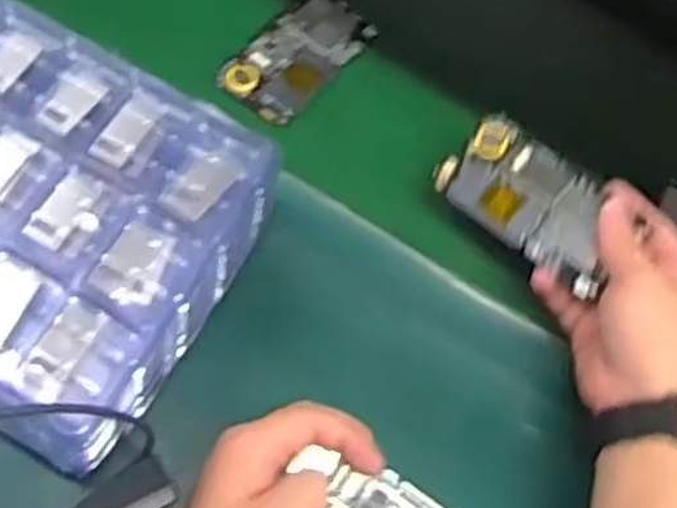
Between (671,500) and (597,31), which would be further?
(597,31)

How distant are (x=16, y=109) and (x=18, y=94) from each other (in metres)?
0.01

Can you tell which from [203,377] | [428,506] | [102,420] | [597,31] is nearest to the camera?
[102,420]

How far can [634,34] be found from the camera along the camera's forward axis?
66.2cm

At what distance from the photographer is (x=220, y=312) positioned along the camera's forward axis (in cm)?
53.3

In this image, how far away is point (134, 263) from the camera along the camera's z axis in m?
0.47

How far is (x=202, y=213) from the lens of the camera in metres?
0.48

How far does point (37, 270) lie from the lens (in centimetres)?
44.5

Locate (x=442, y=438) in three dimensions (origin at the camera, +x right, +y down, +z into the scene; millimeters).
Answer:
(64, 116, 545)

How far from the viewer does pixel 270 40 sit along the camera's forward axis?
0.64 meters

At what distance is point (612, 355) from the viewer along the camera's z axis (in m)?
0.51

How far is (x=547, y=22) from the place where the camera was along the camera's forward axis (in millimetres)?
687

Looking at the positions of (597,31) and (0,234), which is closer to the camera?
(0,234)

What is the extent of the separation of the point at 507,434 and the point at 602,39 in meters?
0.31

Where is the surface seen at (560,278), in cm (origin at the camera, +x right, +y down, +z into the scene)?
(13.9, 1.5, 55.5)

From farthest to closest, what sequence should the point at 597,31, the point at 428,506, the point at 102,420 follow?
the point at 597,31 → the point at 428,506 → the point at 102,420

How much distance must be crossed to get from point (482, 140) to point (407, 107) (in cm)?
11.4

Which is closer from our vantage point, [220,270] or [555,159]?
[220,270]

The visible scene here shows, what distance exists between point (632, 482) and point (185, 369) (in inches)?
10.16

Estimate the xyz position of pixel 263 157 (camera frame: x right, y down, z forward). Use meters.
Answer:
(-0.044, -0.056, 0.492)

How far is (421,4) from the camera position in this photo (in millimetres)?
746

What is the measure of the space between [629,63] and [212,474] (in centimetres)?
44.7

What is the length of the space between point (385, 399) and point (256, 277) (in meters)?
0.11
